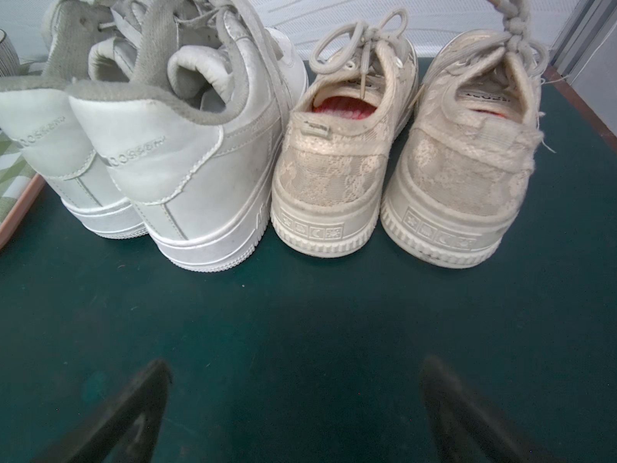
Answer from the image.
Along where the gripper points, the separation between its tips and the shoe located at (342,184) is 8.0cm.
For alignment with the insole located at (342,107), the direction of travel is right.
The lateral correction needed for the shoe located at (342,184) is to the right.
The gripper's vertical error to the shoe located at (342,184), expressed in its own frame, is 4.3cm up.
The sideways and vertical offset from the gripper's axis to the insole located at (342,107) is 3.7cm right and 7.8cm up.
